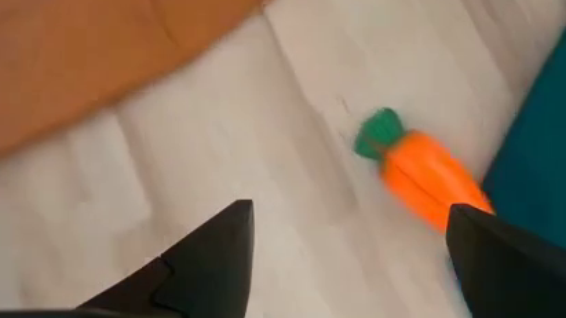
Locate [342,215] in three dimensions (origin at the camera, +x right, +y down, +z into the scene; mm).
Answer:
(38, 36, 284)

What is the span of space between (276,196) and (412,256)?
3.73 inches

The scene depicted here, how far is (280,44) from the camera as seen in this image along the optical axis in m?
0.305

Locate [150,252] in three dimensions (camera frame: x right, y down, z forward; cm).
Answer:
(-9.5, 6.7, 33.0)

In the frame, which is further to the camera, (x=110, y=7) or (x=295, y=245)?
(x=110, y=7)

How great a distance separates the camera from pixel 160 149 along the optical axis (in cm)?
33.2

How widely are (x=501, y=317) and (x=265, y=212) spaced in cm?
22.4

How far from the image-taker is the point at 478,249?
9.2 centimetres

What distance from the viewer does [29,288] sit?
365 mm

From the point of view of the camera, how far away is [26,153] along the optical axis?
37.5 cm

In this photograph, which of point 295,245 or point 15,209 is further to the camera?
point 15,209

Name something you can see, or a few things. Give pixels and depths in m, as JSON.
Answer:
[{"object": "carrot", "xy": [420, 174], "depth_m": 0.233}]

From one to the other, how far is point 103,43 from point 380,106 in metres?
0.217

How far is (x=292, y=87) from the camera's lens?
30.1 centimetres

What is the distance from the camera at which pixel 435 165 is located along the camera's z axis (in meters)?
0.233

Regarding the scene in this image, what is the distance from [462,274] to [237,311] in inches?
1.97

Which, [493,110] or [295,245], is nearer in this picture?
[493,110]

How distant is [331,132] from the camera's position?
0.290m
